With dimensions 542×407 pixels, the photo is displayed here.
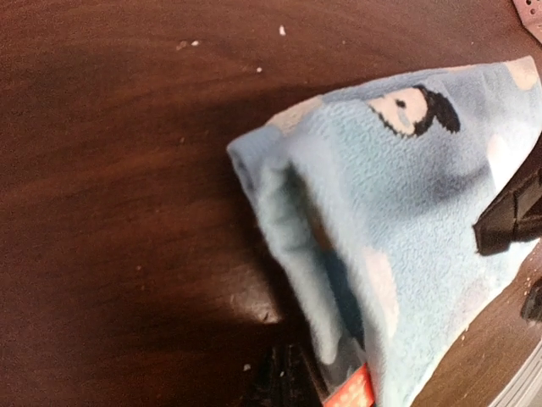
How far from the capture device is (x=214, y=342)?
8.7cm

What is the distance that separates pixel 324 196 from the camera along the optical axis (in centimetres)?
7.4

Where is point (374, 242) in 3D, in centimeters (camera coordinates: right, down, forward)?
(3.1, 1.0, 8.8)

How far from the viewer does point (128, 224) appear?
0.078 meters

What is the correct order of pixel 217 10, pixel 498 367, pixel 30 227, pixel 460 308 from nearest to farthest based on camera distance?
pixel 30 227, pixel 217 10, pixel 460 308, pixel 498 367

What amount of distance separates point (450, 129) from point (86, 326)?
158mm

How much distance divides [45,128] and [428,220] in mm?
139

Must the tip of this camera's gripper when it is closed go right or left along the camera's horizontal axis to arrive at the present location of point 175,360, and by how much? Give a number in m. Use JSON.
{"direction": "left", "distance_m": 0.035}

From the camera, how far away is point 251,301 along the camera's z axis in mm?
92

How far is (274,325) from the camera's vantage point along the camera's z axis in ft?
0.313

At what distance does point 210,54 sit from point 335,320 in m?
0.098

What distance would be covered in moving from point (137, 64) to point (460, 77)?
157 mm

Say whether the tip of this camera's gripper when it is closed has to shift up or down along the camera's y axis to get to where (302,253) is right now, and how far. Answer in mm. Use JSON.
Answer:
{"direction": "up", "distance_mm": 41}

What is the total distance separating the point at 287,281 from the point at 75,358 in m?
0.079

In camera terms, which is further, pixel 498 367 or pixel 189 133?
pixel 498 367

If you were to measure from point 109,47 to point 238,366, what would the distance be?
0.118m

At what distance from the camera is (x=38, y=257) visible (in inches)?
2.61

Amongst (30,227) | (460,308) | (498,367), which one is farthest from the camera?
(498,367)

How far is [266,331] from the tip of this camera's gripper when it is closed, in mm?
13

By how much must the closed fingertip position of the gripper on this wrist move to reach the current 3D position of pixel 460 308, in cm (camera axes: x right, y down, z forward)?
(8.7, -0.7, 2.0)

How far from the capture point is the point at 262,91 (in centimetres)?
9.3

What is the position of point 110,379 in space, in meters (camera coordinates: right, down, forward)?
(-0.057, 0.056, 0.074)

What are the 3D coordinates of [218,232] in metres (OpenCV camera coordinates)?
(-0.019, 0.006, 0.088)

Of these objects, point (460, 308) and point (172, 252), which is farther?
point (460, 308)

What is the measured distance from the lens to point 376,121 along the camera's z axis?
0.086 m

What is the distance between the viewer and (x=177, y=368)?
83 millimetres

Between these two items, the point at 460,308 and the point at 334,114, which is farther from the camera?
the point at 460,308
